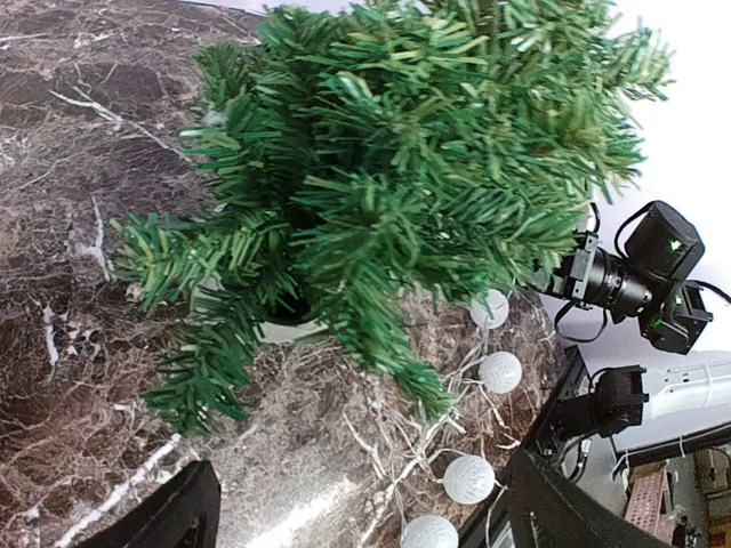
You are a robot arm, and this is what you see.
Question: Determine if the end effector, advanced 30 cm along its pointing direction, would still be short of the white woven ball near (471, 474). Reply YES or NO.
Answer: NO.

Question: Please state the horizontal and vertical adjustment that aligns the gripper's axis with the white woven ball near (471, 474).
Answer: 10.6 cm to the right / 21.9 cm down.

